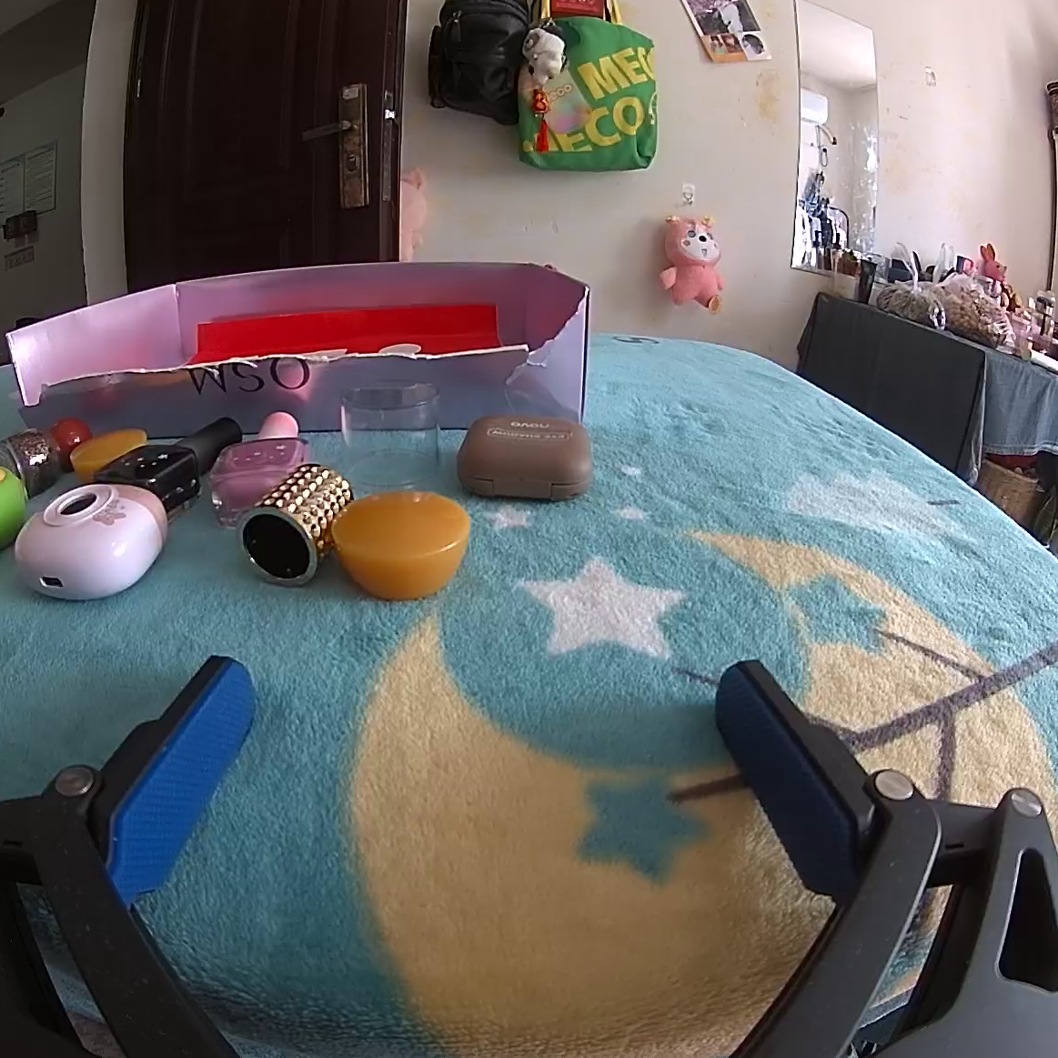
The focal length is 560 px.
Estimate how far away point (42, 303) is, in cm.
303.8
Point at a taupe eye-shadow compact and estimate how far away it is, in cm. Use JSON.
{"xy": [506, 456], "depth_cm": 19.1}
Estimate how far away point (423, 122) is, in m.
1.097
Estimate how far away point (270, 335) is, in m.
0.414
